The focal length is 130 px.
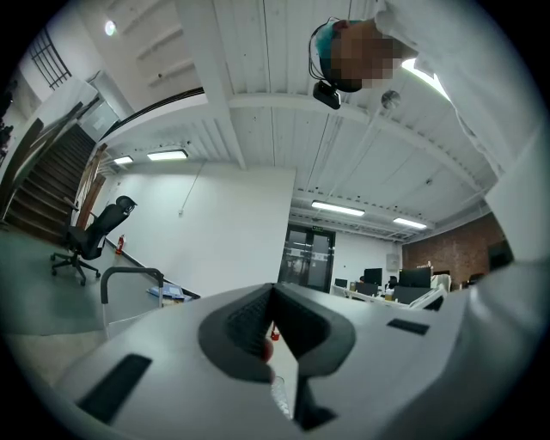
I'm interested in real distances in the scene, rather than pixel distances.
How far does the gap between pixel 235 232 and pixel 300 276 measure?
3.062 meters

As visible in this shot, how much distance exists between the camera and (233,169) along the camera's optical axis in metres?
2.313

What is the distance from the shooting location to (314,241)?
440.4 cm

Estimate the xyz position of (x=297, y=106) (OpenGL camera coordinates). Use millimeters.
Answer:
(235, 1191, -1095)

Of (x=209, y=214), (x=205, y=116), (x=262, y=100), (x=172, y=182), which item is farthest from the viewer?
(x=172, y=182)

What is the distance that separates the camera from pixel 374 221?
11.507 ft

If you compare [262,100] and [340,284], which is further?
[340,284]

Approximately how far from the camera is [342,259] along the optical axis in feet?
13.467

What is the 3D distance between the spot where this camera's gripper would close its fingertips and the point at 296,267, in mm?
4364

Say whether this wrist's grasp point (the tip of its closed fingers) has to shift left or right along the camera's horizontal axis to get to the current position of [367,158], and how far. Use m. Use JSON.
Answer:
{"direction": "right", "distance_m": 1.426}

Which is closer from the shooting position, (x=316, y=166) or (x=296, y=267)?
(x=316, y=166)

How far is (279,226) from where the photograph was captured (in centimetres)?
197.1

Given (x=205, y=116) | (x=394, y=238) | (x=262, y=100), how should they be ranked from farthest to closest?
(x=394, y=238) → (x=205, y=116) → (x=262, y=100)

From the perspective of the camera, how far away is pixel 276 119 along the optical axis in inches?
57.50

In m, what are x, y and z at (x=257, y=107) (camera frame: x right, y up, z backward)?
(-0.227, 1.421, -1.326)

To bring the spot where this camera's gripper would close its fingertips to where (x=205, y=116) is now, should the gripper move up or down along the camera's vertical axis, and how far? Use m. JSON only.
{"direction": "up", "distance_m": 1.381}

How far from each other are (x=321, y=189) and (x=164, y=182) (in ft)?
11.380

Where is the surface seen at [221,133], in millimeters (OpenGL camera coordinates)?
(-879, 1410, -1789)

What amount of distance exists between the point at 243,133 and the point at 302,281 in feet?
14.035

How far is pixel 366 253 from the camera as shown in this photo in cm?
415.0

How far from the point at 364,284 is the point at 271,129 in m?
3.399

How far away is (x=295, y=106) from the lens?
1.093 meters

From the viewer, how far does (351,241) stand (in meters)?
4.292

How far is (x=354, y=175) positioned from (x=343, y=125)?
3.421 feet

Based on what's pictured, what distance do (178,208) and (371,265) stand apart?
19.689ft

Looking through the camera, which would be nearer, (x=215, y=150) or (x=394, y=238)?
(x=215, y=150)

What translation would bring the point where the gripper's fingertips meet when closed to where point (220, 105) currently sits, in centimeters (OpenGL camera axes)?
(-63.7, 137.3, -101.9)
